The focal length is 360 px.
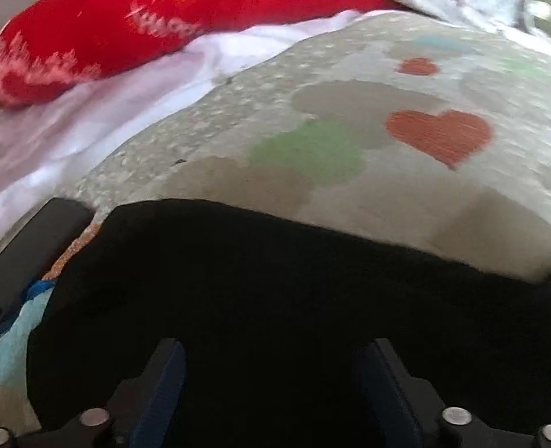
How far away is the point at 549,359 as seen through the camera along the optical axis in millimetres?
106

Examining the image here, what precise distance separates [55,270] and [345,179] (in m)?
0.236

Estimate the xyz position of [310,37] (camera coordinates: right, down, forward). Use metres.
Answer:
(0.052, -0.277, 0.477)

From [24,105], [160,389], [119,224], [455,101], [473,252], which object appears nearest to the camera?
[160,389]

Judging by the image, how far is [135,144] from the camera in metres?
0.363

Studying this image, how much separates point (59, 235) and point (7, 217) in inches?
5.00

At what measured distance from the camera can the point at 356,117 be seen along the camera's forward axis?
301mm

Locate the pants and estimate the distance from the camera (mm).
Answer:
(324, 306), 147 mm

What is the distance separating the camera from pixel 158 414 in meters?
0.078

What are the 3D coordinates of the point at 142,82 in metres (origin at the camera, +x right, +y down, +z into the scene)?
(-0.229, -0.251, 0.562)

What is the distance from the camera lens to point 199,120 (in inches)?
14.40

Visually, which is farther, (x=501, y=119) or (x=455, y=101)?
(x=455, y=101)

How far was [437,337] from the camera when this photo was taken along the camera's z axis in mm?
128

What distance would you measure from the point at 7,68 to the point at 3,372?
73.0cm

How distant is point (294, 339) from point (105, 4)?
27.86 inches

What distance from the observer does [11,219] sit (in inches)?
12.61

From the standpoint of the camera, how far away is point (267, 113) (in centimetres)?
34.2

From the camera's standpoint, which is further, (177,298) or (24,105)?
(24,105)
